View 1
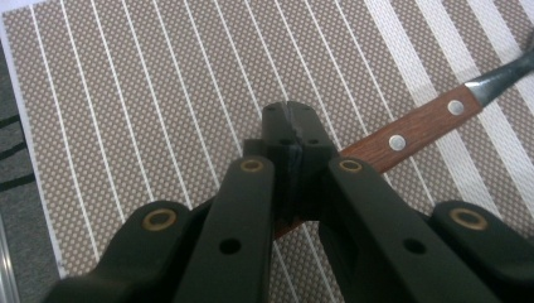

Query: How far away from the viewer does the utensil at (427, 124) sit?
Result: Maybe 4.2 inches.
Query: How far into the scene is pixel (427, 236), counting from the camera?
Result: 2.2 inches, roughly.
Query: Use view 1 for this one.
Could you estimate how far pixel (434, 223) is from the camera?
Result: Approximately 2.5 inches.
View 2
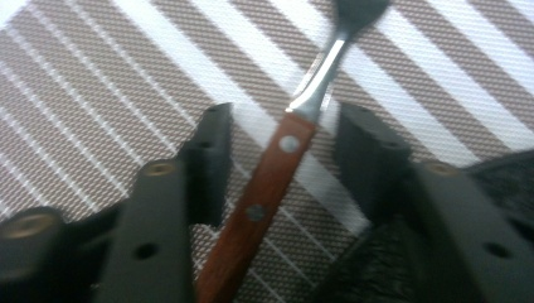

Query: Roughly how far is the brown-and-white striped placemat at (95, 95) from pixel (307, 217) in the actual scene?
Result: About 3.9 inches, straight-line.
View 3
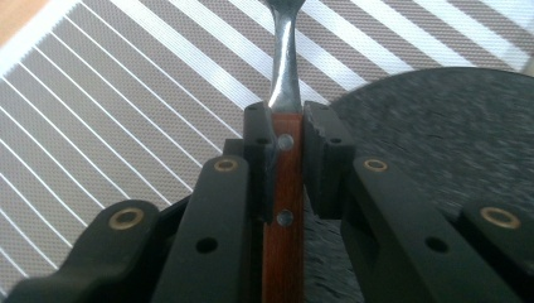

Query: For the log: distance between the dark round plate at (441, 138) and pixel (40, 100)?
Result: Roughly 8.5 inches.
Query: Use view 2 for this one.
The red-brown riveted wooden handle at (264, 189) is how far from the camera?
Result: Roughly 3.6 inches from the viewpoint.
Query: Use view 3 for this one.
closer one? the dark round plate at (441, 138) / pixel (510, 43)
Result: The dark round plate at (441, 138) is closer to the camera.
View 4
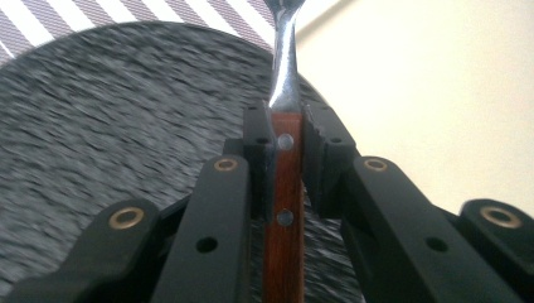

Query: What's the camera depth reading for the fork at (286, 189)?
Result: It's about 4.0 inches away.
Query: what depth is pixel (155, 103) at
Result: Depth: 5.8 inches.
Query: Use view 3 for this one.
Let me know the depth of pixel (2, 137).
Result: The camera is 6.0 inches from pixel (2, 137).
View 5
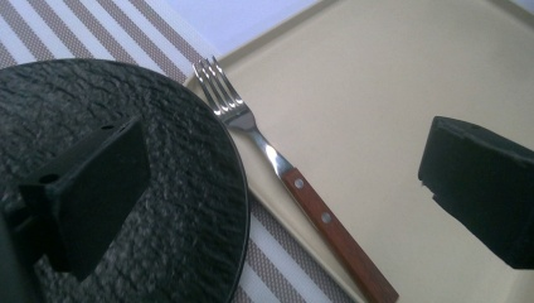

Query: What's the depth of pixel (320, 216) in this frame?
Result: Its depth is about 6.7 inches.
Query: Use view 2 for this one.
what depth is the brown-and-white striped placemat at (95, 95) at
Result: 4.3 inches, roughly.
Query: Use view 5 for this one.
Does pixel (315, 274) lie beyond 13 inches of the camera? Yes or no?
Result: No
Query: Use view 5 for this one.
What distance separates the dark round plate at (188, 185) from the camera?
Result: I'd say 6.6 inches.
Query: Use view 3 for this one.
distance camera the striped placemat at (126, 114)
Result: Its depth is about 6.0 inches.
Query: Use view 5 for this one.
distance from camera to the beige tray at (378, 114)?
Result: 8.9 inches from the camera.
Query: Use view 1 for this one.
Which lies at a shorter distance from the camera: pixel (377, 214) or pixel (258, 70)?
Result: I'd say pixel (377, 214).
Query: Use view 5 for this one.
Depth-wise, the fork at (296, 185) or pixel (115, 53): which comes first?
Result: The fork at (296, 185) is closer to the camera.
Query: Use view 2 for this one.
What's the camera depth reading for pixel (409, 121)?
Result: It's 4.3 inches away.
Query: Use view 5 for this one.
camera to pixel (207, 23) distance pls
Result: That's 9.9 inches.
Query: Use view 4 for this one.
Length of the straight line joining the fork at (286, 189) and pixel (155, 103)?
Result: Around 3.6 inches.
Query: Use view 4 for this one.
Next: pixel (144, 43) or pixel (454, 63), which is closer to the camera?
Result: Pixel (144, 43) is closest.
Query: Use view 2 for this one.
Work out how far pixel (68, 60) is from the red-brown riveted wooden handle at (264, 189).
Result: approx 3.8 inches
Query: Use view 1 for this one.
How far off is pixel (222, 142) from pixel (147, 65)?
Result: That's roughly 1.8 inches.
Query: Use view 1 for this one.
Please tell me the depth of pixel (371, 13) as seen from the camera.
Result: Its depth is about 4.8 inches.
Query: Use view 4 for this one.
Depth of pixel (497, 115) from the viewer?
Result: I'd estimate 7.8 inches.
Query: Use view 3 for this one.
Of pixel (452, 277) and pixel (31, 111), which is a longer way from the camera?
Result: I think pixel (31, 111).
